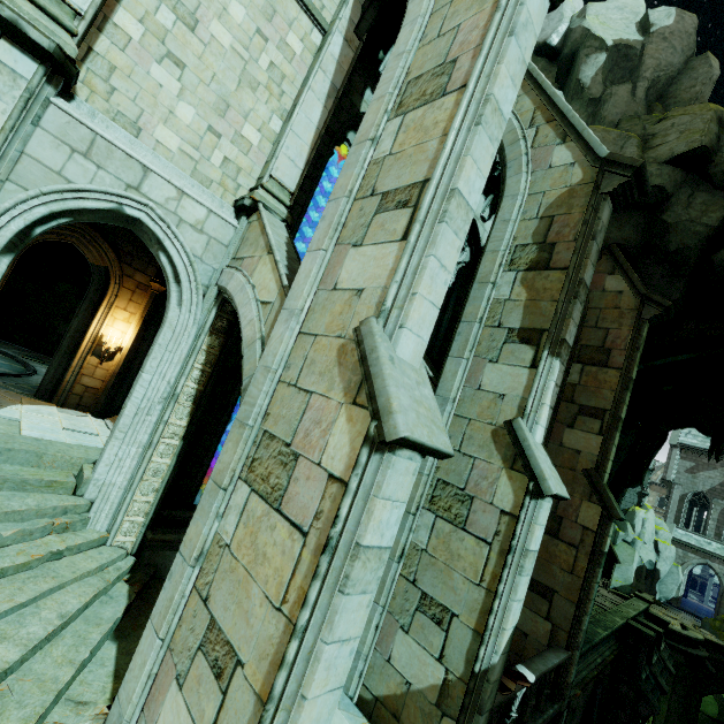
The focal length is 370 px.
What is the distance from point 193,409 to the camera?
7521mm

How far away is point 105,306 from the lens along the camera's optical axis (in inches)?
442

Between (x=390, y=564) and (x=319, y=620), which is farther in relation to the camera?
(x=390, y=564)

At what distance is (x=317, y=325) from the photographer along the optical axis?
15.3 feet

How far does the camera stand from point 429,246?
399 centimetres

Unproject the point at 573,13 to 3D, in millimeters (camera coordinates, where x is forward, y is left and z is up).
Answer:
(16718, -9636, 15902)

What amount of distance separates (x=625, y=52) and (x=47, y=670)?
23.5 metres

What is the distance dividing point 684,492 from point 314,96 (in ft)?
169

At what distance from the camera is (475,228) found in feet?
45.1

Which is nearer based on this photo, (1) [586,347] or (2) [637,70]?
(1) [586,347]

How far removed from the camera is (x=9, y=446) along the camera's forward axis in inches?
256

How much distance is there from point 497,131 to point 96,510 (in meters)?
8.91

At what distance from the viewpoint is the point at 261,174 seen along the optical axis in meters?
8.26

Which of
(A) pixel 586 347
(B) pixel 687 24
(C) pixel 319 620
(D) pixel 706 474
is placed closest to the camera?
(C) pixel 319 620

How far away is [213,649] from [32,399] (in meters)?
10.3

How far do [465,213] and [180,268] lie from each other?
18.3 ft

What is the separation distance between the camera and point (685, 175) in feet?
39.0

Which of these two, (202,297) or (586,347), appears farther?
(586,347)

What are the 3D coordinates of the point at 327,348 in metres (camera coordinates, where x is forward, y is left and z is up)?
(4.36, 0.41, 0.17)

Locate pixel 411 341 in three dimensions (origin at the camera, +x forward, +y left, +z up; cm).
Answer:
(392, -52, 22)

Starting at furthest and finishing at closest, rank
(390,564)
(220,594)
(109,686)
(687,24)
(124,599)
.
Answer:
(687,24), (390,564), (124,599), (109,686), (220,594)

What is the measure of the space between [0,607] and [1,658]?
723 millimetres

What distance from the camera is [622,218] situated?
1253cm
